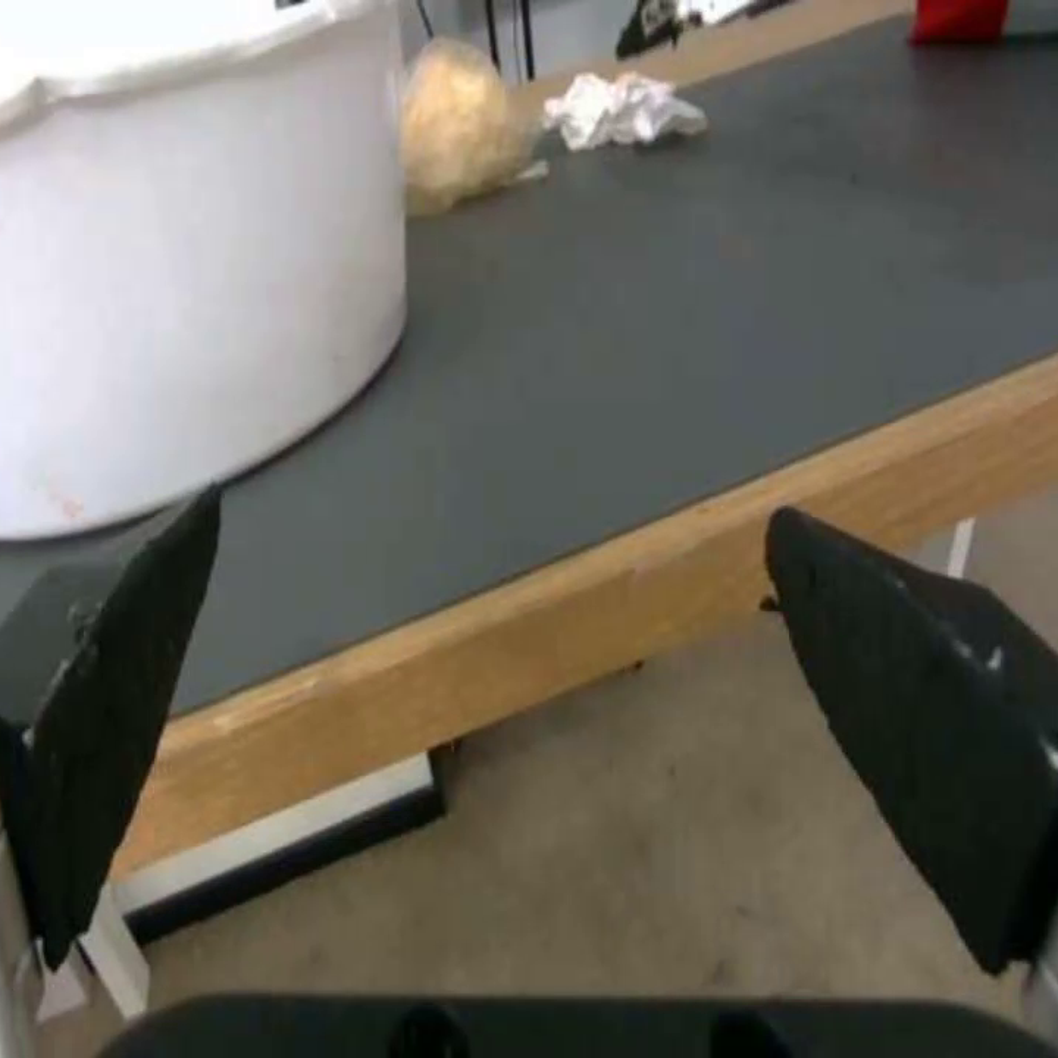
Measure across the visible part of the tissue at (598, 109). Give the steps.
Real span: about 8.3 cm
Opposite edges: (544, 116), (684, 99)
Span in pixels = sqrt((684 - 544)^2 + (116 - 99)^2) = 141 px
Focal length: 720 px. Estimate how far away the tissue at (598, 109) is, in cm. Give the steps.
Distance from the camera = focal length * real span / span in pixels = 720 * 8.3 / 141 = 42.4 cm
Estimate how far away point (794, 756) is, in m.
1.085
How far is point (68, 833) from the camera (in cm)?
8.2
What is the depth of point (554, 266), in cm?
29.9
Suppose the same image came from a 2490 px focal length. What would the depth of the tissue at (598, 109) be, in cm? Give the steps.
Distance from the camera = focal length * real span / span in pixels = 2490 * 8.3 / 141 = 146.6 cm
